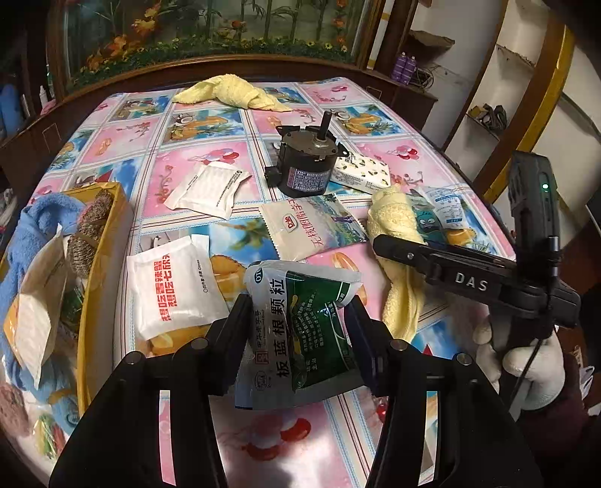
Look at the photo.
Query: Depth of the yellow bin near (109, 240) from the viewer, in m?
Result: 0.136m
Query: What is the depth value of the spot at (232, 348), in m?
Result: 0.081m
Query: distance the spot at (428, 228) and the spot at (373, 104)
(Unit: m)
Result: 0.371m
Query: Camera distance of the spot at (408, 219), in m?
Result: 0.183m
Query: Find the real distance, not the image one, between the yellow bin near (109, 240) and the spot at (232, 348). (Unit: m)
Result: 0.140m
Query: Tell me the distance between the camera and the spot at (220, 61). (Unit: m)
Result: 0.840m
